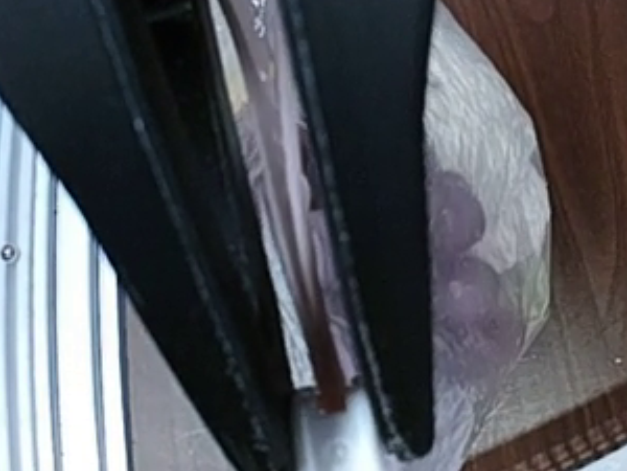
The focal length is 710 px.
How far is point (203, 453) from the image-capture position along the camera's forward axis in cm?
38.1

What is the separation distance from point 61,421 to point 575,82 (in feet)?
1.198

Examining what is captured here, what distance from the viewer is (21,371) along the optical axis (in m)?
0.404

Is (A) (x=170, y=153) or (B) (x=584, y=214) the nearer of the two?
(A) (x=170, y=153)

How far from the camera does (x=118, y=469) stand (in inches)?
15.15

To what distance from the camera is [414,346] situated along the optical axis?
6.2cm

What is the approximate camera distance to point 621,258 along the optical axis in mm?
371

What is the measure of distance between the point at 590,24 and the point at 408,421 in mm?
400

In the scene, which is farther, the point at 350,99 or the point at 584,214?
the point at 584,214

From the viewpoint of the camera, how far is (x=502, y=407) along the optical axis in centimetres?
36.4

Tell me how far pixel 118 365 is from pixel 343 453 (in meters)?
0.353

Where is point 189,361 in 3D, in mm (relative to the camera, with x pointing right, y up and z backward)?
(-11, -11, -61)

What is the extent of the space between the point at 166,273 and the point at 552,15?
408 mm

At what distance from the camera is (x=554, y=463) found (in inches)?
13.93

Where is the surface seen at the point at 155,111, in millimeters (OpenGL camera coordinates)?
(-12, 10, -55)

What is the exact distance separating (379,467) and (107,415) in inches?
14.02

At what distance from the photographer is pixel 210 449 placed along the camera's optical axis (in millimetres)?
380

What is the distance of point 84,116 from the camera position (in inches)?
2.06

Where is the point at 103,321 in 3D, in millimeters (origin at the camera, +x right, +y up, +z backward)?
(-123, -52, -404)

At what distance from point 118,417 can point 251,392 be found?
0.357m
